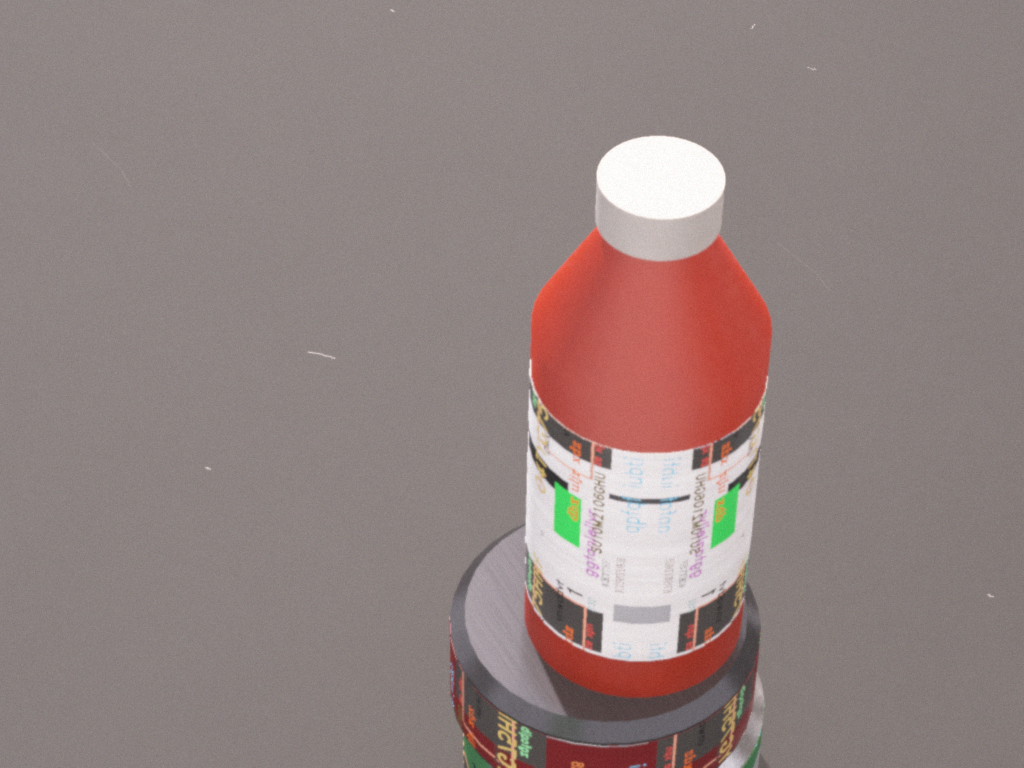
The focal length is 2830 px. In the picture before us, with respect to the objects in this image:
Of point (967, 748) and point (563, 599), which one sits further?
point (967, 748)

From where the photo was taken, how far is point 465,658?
2.498 ft

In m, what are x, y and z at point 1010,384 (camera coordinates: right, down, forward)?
(0.165, 0.000, 0.938)

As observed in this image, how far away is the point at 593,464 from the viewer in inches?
27.27

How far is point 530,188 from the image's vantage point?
3.303 feet

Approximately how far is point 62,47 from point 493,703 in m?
0.409

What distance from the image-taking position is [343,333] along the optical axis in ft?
3.121

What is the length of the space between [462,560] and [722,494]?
0.189m

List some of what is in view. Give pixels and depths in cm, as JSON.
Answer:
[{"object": "bottle", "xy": [644, 432], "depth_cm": 68.0}]

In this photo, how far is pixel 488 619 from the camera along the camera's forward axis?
768 mm

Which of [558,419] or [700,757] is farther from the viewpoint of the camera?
[700,757]

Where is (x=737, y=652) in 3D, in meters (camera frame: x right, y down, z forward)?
(0.061, 0.072, 0.761)

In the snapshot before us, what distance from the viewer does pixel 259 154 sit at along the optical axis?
1.018 m

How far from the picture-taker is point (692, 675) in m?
0.749

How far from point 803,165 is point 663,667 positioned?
32.2 cm

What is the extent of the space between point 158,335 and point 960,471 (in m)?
0.269

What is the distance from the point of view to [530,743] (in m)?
0.751

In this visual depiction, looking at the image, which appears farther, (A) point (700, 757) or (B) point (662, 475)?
(A) point (700, 757)
